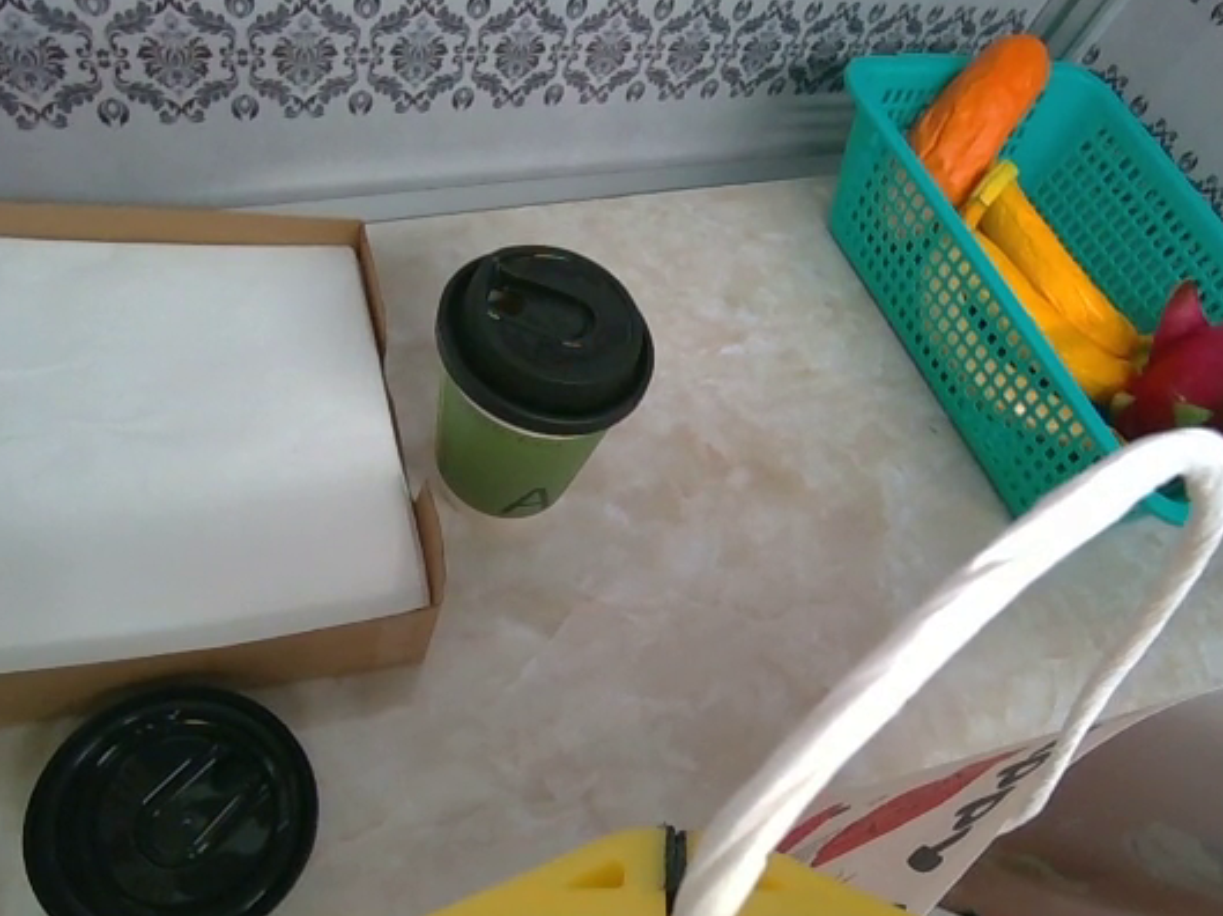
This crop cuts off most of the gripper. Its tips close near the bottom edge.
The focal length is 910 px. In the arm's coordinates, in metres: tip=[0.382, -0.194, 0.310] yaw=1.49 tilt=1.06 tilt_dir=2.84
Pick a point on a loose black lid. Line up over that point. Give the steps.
Loose black lid: at (169, 817)
Where the gripper would land: (676, 878)
Error right in the picture ≈ -0.086 m
Error up in the picture ≈ 0.068 m
Picture right, in the arm's axes = (cos(yaw), sin(yaw)) = (cos(1.49), sin(1.49)) = (0.081, 0.997)
Picture up, in the arm's axes = (-sin(yaw), cos(yaw)) = (-0.997, 0.081)
Move = error right × picture right + error up × picture up = -0.086 × (0.081, 0.997) + 0.068 × (-0.997, 0.081) = (-0.075, -0.080) m
Target = tip + move = (0.382, -0.194) + (-0.075, -0.080) = (0.307, -0.274) m
Length of the move = √((-0.075)² + (-0.080)²) = 0.110 m
Already lined up (within 0.02 m)? 0.110 ≥ 0.02, so no
